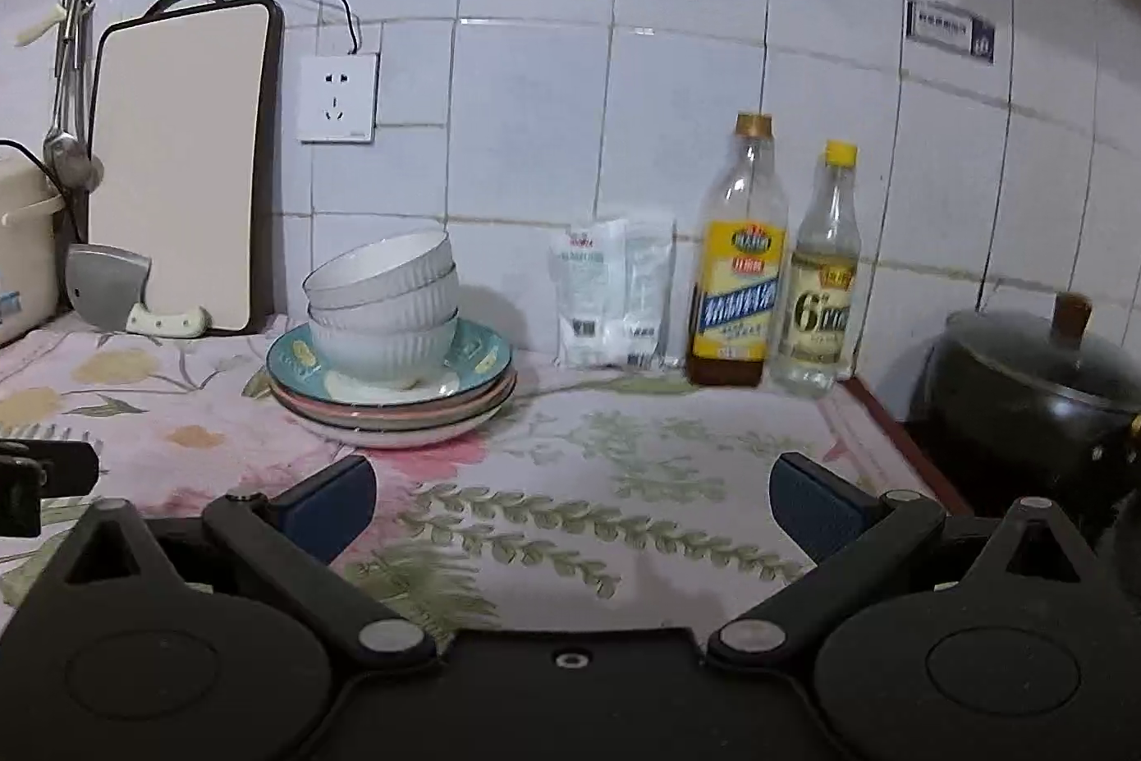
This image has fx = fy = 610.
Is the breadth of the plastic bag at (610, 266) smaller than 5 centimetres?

no

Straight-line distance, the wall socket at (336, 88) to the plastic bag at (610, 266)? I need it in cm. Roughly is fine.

33 centimetres

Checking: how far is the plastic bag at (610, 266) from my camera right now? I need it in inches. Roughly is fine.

23 inches

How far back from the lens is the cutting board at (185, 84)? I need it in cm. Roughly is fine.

54 centimetres

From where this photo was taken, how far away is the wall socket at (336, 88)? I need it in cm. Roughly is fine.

56 centimetres

